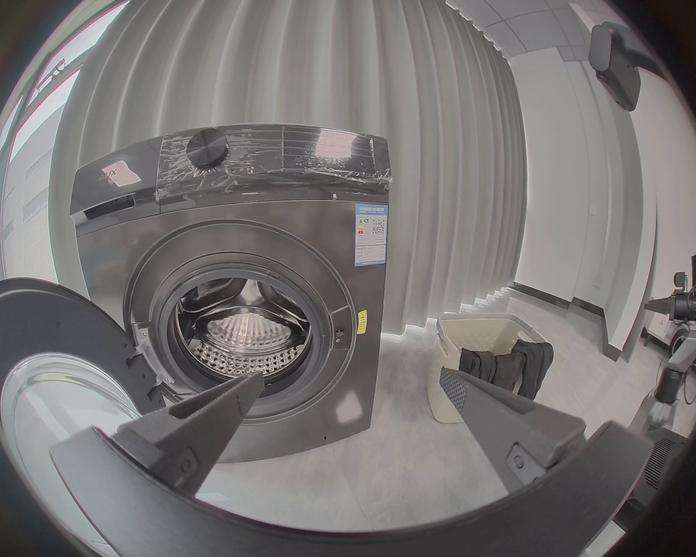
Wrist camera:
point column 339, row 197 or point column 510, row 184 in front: point column 339, row 197
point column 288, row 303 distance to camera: 60.6 centimetres
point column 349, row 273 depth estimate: 33.8 centimetres
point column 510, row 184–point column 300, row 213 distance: 196.3 centimetres
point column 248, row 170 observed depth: 21.9 centimetres
